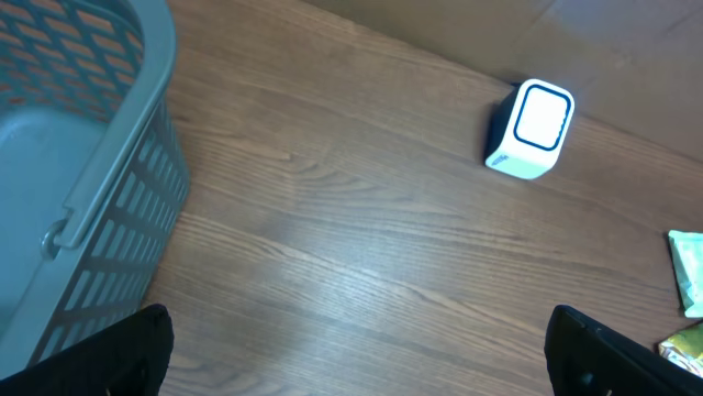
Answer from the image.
what is distance of the grey basket at <93, 171> to the camera
19.4 cm.
For alignment with the grey basket at <93, 171>, what lateral step should the arm take?
14.2 cm to the left.
